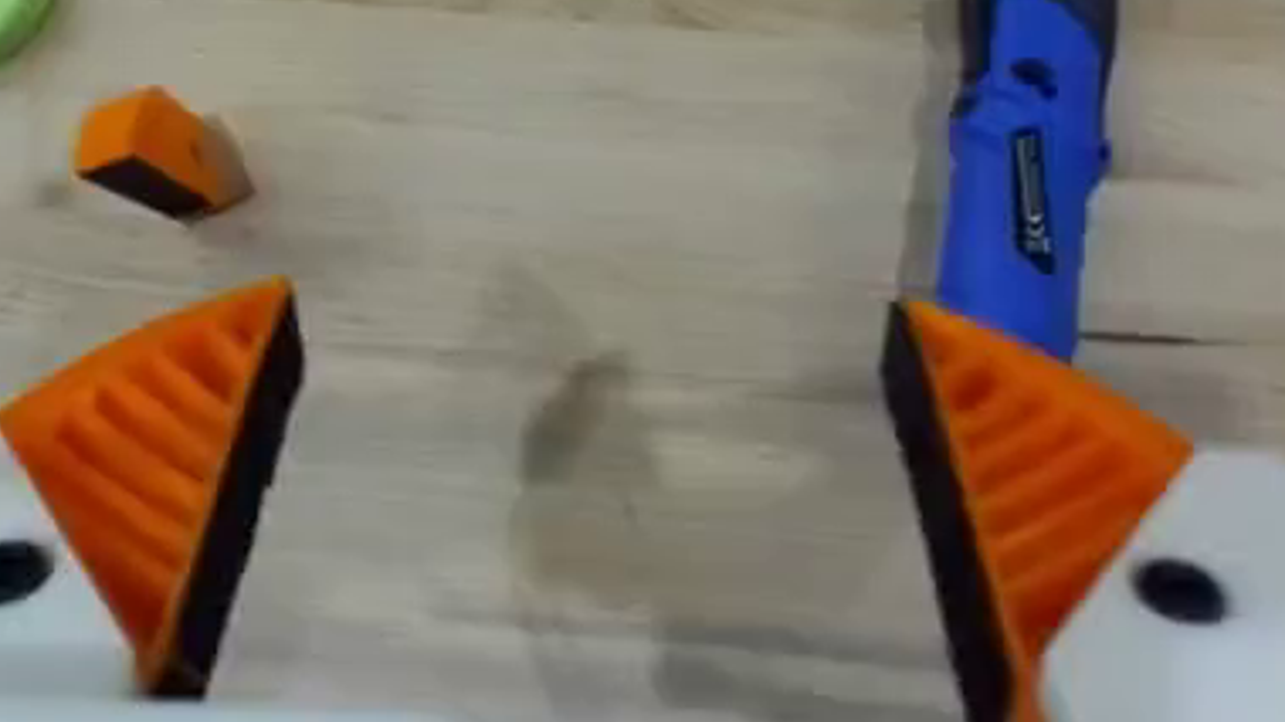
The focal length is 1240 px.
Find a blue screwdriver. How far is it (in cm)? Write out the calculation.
Pixel: (1035, 96)
Opposite edges: (957, 92), (1102, 107)
Size in the image = √((1102 − 957)² + (107 − 92)²) = 146 px
Real size ≈ 4.8 cm
Distance = focal length × real size ÷ size in the image = 1240 × 4.8 ÷ 146 = 40.8 cm
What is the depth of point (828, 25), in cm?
47.1
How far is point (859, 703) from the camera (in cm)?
43.1
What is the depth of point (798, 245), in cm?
45.8
